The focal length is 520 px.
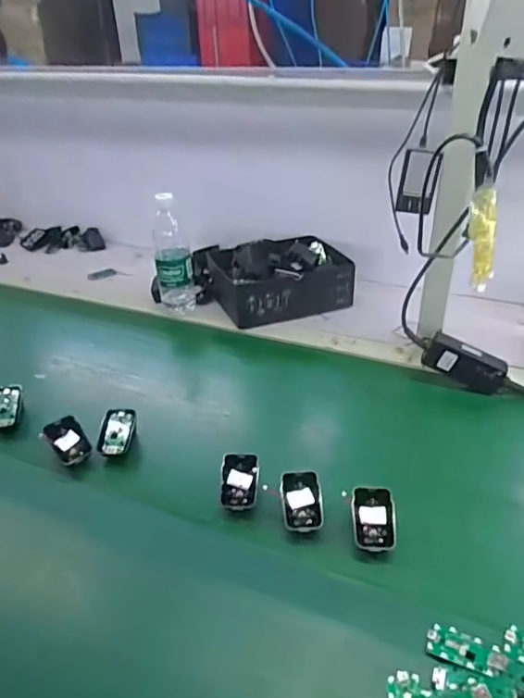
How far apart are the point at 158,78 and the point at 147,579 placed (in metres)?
0.991

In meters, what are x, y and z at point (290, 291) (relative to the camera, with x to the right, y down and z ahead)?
(0.051, -0.105, 0.941)

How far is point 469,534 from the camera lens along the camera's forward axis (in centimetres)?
97.5

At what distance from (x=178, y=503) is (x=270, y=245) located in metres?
0.540

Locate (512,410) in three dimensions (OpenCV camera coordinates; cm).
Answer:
(46.5, 11.4, 96.1)

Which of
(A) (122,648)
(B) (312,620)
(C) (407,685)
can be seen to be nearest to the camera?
(C) (407,685)

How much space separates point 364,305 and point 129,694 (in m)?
0.759

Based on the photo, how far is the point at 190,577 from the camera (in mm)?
855

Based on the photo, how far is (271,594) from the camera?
92.6cm

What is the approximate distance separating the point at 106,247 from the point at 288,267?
1.908 ft

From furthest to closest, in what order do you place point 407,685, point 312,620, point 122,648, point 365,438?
point 365,438
point 312,620
point 122,648
point 407,685

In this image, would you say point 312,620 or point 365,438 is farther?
point 365,438

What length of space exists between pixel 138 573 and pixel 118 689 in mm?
168

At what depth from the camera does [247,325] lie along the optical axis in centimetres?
94.5

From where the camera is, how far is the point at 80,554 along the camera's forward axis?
0.732 metres

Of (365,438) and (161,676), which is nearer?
(161,676)

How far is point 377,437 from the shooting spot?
1042 millimetres

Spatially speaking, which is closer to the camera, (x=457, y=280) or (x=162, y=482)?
(x=162, y=482)

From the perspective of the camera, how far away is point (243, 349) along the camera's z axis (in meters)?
0.995

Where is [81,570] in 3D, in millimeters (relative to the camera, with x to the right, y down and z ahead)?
(-257, 316, 738)

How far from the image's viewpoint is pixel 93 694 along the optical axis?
75.5 centimetres

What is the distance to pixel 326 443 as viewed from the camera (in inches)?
42.07

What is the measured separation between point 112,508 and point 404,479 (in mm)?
571
